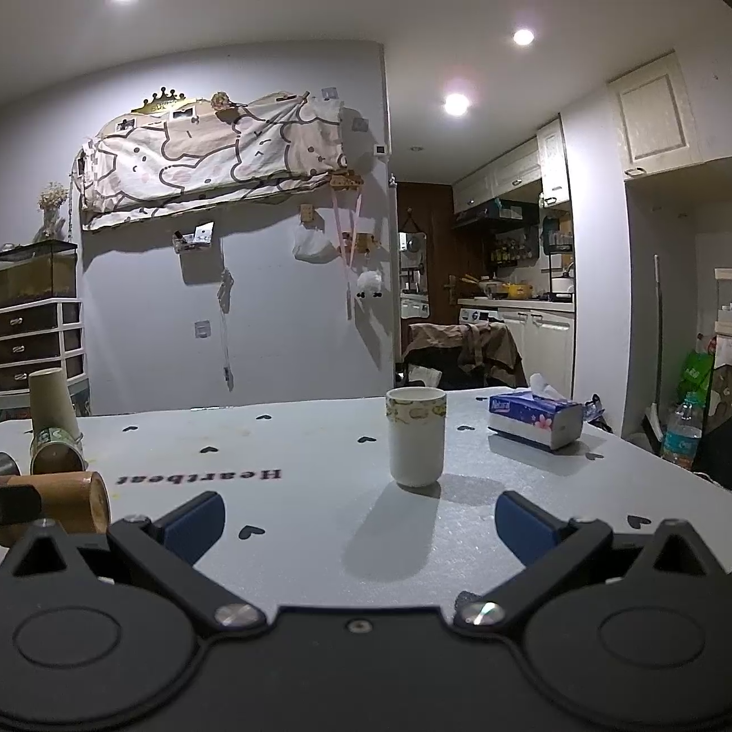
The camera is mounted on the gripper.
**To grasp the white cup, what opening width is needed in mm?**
61 mm

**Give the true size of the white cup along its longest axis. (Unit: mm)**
114 mm

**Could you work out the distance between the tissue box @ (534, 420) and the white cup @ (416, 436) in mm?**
205 mm

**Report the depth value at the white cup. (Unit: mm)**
435 mm

